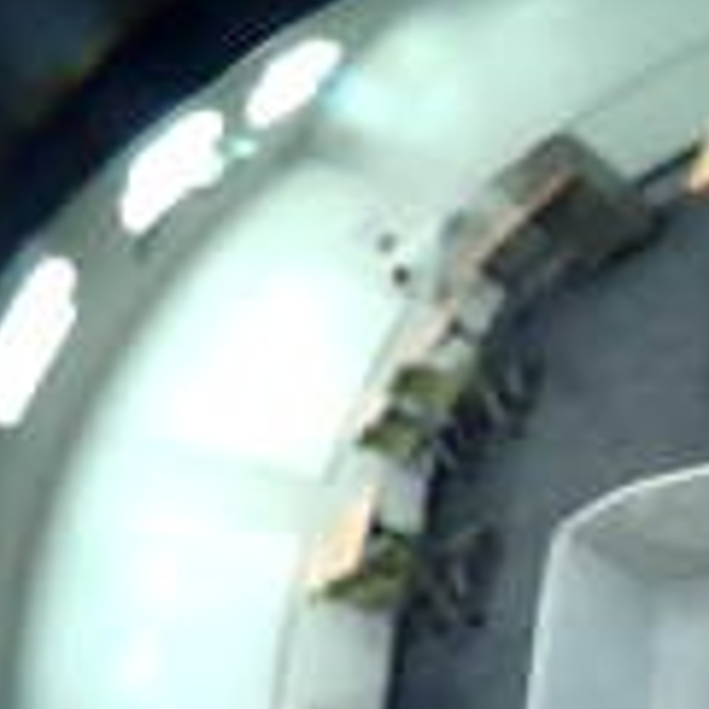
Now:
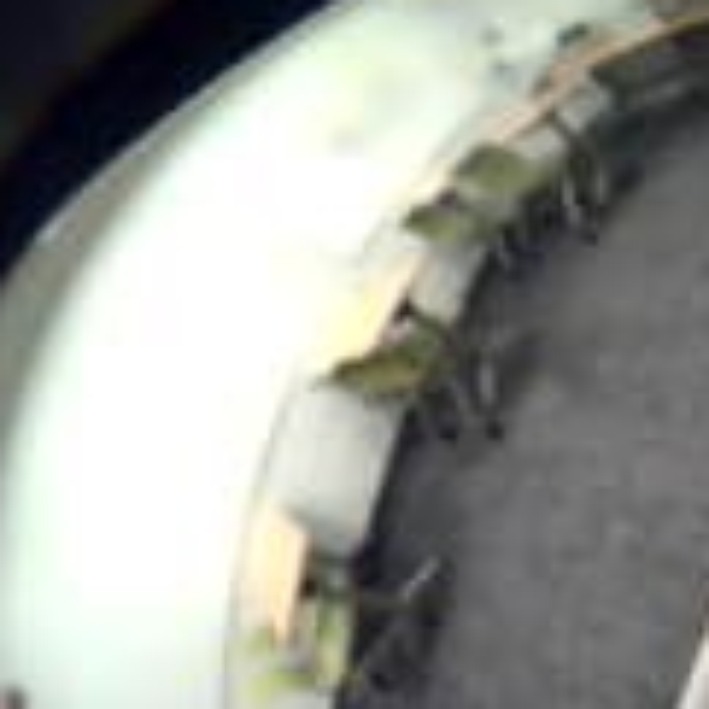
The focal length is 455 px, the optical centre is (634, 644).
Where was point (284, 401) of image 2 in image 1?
[286, 619]
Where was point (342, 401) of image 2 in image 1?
[340, 612]
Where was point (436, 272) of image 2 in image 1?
[396, 487]
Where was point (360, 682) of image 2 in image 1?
out of view
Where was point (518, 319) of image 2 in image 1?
[474, 517]
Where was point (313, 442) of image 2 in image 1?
[320, 651]
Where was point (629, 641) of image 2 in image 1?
out of view
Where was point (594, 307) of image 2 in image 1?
[534, 495]
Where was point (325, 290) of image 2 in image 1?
[309, 515]
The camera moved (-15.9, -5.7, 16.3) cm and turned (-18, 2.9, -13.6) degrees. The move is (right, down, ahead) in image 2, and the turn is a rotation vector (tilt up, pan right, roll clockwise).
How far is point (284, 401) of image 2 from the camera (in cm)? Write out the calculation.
Match in image 1: (286, 619)
Lens distortion: too large to triangulate
Depth by eye ≈ 169.6 cm
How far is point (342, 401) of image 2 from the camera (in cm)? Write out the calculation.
Match in image 1: (340, 612)
Lens distortion: too large to triangulate
Depth by eye ≈ 190.8 cm
